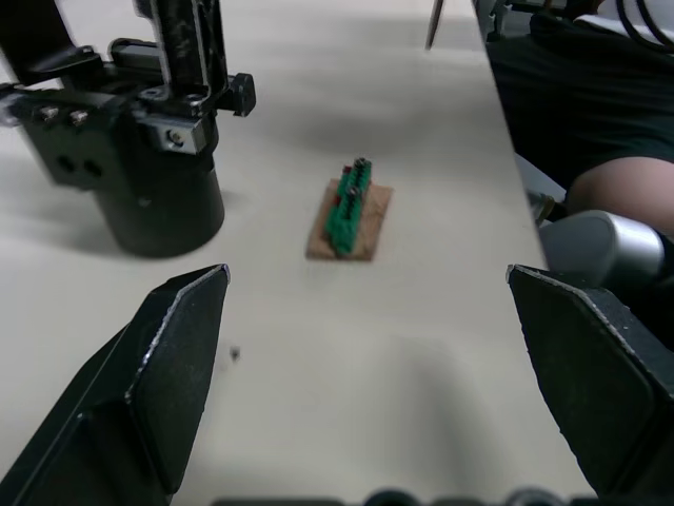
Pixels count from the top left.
Operator: In this picture, how far from the camera is point (197, 277), in cm?
Robot: 8.7cm
Operator: From where this photo was taken, how far away is point (217, 289), in cm?
Robot: 9.6cm
Operator: How much distance lies between point (197, 277) and the small brown-and-green box at (351, 207), point to point, in cm?
Robot: 9.2cm
Operator: Quick sanity check: the small brown-and-green box at (351, 207) more than 40cm out from the camera?
Robot: No
Operator: What's the camera depth reading for point (639, 456), in cm?
Robot: 6.0cm
Operator: i need the depth for point (523, 303)
Use cm.
Robot: 9.5cm
Operator: Which is farther out, point (473, 90) or point (133, 460)?
Robot: Point (473, 90)
Operator: Checking: how far is point (619, 463) from my camera right now, in cm?
Robot: 6.3cm
